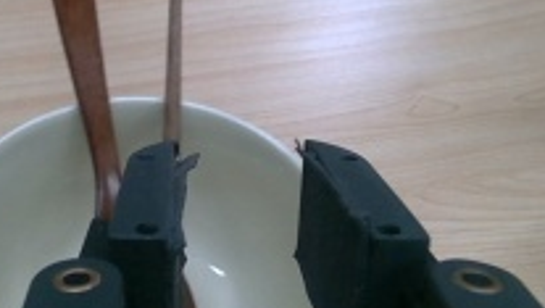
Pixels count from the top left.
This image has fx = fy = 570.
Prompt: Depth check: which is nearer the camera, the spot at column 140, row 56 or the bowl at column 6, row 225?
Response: The bowl at column 6, row 225

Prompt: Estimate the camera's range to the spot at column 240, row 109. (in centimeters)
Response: Approx. 30.0 cm

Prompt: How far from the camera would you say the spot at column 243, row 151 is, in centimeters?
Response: Approx. 19.9 cm

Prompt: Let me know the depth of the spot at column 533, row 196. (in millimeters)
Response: Approx. 299 mm

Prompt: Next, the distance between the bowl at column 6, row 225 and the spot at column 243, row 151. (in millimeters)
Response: Approx. 83 mm

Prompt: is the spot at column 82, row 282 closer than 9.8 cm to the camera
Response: Yep

